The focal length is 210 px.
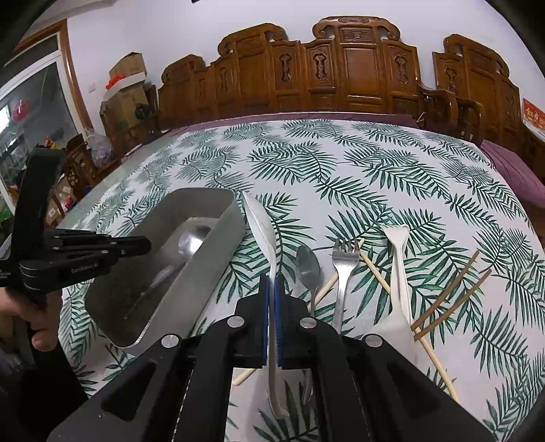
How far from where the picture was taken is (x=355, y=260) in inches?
7.92

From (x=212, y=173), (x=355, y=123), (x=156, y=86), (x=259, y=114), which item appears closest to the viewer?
(x=212, y=173)

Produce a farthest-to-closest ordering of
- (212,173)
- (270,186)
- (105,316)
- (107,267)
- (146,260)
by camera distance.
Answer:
(212,173) > (270,186) > (146,260) > (105,316) > (107,267)

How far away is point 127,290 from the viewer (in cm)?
21.7

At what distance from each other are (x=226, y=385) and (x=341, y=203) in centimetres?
26.2

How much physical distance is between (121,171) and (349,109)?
1210mm

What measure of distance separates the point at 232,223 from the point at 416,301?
0.681ft

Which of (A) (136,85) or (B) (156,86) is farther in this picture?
(B) (156,86)

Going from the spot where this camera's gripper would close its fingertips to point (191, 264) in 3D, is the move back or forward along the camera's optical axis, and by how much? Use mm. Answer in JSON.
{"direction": "forward", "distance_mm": 45}

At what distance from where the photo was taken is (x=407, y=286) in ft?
0.508

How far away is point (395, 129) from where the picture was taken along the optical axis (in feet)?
1.510

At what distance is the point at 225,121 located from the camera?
1.277m

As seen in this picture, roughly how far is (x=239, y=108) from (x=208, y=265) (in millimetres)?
1428

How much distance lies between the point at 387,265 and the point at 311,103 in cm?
120.8

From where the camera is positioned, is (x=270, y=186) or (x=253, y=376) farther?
(x=270, y=186)

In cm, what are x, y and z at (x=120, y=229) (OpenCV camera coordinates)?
(-30.3, 0.0, 34.3)

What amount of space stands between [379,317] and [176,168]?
54.1cm

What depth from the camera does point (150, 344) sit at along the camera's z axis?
0.131 meters

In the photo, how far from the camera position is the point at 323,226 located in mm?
249

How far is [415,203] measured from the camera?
0.246 m

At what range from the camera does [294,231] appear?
253 millimetres

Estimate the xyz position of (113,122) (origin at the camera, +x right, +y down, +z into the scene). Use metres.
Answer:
(-1.494, -1.014, 1.381)

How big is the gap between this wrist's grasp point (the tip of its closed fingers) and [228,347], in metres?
0.066

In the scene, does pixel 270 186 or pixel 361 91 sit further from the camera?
pixel 361 91

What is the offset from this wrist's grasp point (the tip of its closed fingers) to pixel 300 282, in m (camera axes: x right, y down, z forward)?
(0.027, 0.016, 0.070)

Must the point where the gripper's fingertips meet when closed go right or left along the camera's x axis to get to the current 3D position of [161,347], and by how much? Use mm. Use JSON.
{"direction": "left", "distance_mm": 41}

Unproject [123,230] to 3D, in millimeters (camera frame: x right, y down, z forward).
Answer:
(-292, 1, 340)
